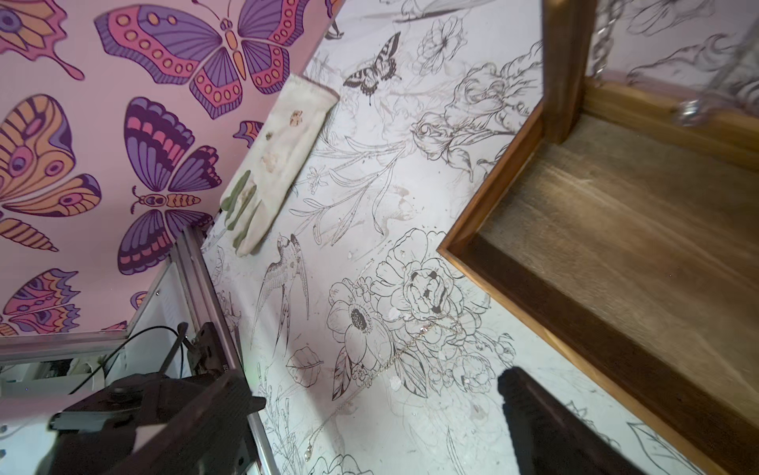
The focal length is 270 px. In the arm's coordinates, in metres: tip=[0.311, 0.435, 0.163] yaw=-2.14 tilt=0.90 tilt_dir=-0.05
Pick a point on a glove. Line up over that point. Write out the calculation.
Glove: at (270, 167)
Spot straight below the gripper: (473, 346)
Gap right in the picture ≈ -0.269 m
Gap up in the picture ≈ 0.222 m
Picture right, in the arm's axes = (cos(yaw), sin(yaw)) = (cos(-2.14), sin(-2.14)) = (-0.539, -0.842)
Picture up, in the arm's axes = (-sin(yaw), cos(yaw)) = (0.842, -0.539)
Move = gap right × picture right + gap up × picture up = -0.269 × (-0.539, -0.842) + 0.222 × (0.842, -0.539) = (0.332, 0.107) m
Goal = tip + move = (0.311, 0.435) + (0.332, 0.107) = (0.643, 0.542) m
Length of the move = √(0.332² + 0.107²) = 0.349 m
Lined up before moving (within 0.02 m)? 0.349 ≥ 0.02, so no
